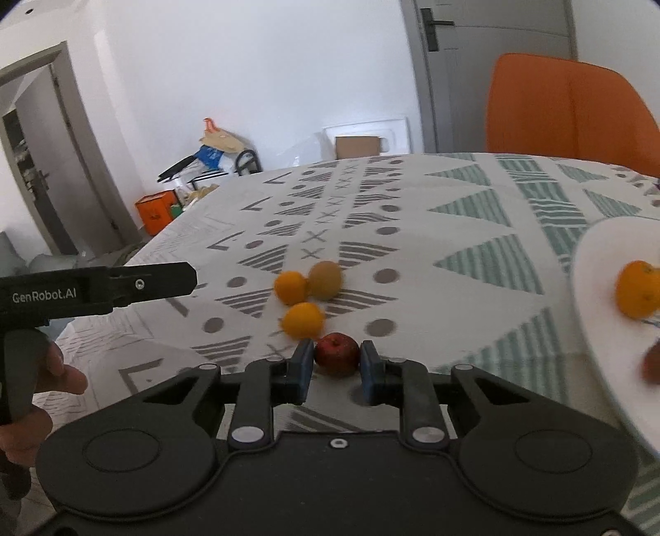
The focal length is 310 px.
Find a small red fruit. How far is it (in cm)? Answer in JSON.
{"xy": [338, 352], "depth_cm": 12.7}
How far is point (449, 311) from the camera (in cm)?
18.3
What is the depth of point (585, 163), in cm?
31.2
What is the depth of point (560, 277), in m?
0.176
